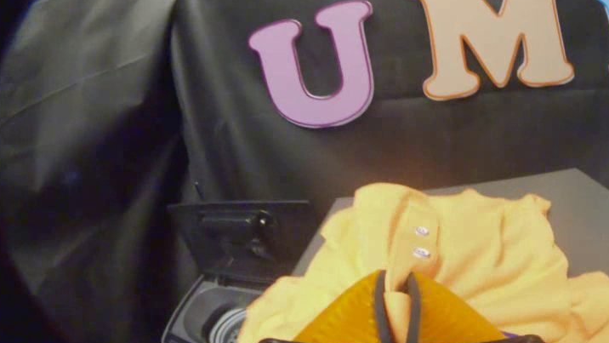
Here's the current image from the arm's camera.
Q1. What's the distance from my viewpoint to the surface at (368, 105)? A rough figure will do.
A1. 55 cm

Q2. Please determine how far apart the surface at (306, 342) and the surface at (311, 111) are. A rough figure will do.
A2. 58 cm

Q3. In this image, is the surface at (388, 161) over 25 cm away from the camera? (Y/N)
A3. Y

